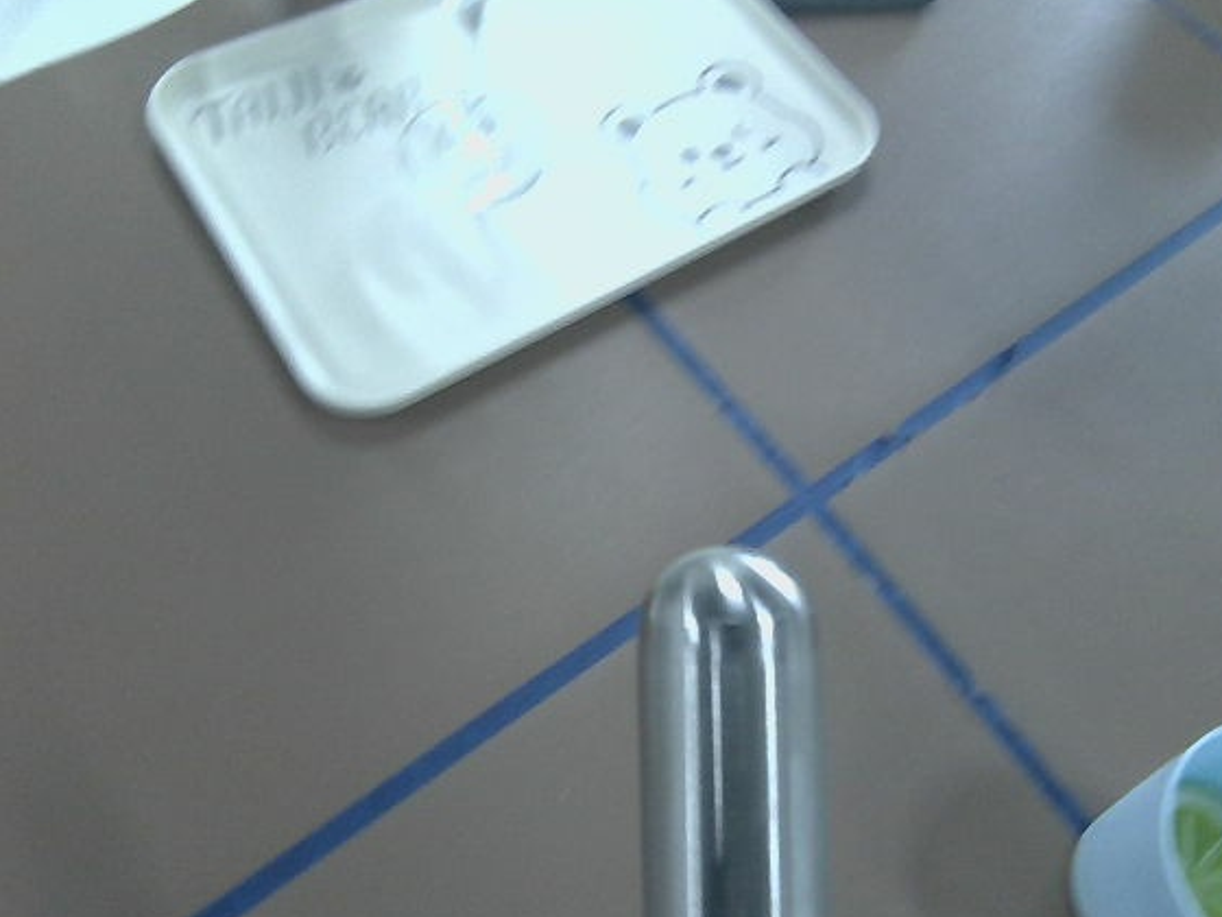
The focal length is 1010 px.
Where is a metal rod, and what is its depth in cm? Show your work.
Pixel: (732, 706)
Endpoints: (644, 793), (821, 789)
Size in the image = √((821 − 644)² + (793 − 789)²) = 177 px
Real size ≈ 2.0 cm
Distance from the camera = focal length × real size / size in the image = 1010 × 2.0 / 177 = 11.4 cm
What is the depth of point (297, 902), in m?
0.359
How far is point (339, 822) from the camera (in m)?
0.373
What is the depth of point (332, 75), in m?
0.551
